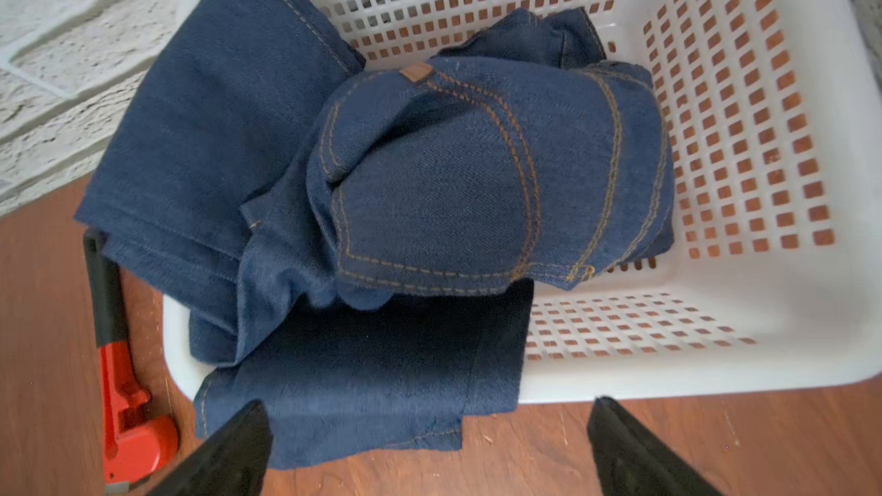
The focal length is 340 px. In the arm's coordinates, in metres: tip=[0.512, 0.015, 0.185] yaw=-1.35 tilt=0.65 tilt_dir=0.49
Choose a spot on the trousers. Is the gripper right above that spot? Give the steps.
Trousers: pixel (437, 183)
Where the gripper would land: (456, 365)
Gap right in the image ≈ -0.001 m
Gap up in the image ≈ 0.070 m
Image right, in the arm's axes = (cos(yaw), sin(yaw)) = (cos(-1.35), sin(-1.35)) = (0.219, -0.976)
Image up, in the arm's axes = (-sin(yaw), cos(yaw)) = (0.976, 0.219)
Move = gap right · image right + gap up · image up = -0.001 · (0.219, -0.976) + 0.070 · (0.976, 0.219) = (0.068, 0.016) m
Goal = tip + move = (0.512, 0.015) + (0.068, 0.016) = (0.580, 0.031) m
Distance to move = √(0.068² + 0.016²) = 0.070 m
Lined up (within 0.02 m)? 0.070 ≥ 0.02, so no
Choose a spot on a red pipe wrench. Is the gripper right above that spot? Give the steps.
Red pipe wrench: pixel (120, 390)
Where the gripper would land: (456, 365)
Gap right in the image ≈ -0.307 m
Gap up in the image ≈ -0.049 m
Image right, in the arm's axes = (cos(yaw), sin(yaw)) = (cos(-1.35), sin(-1.35)) = (0.219, -0.976)
Image up, in the arm's axes = (-sin(yaw), cos(yaw)) = (0.976, 0.219)
Move = gap right · image right + gap up · image up = -0.307 · (0.219, -0.976) + (-0.049) · (0.976, 0.219) = (-0.115, 0.289) m
Goal = tip + move = (0.512, 0.015) + (-0.115, 0.289) = (0.397, 0.304) m
Distance to move = √((-0.115)² + 0.289²) = 0.311 m
Lined up (within 0.02 m)? 0.311 ≥ 0.02, so no
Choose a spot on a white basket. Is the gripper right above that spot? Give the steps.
White basket: pixel (746, 364)
Where the gripper would land: (456, 365)
Gap right in the image ≈ 0.120 m
Gap up in the image ≈ 0.004 m
Image right, in the arm's axes = (cos(yaw), sin(yaw)) = (cos(-1.35), sin(-1.35)) = (0.219, -0.976)
Image up, in the arm's axes = (-sin(yaw), cos(yaw)) = (0.976, 0.219)
Move = gap right · image right + gap up · image up = 0.120 · (0.219, -0.976) + 0.004 · (0.976, 0.219) = (0.030, -0.116) m
Goal = tip + move = (0.512, 0.015) + (0.030, -0.116) = (0.542, -0.101) m
Distance to move = √(0.030² + (-0.116)²) = 0.120 m
Lined up (within 0.02 m)? 0.120 ≥ 0.02, so no
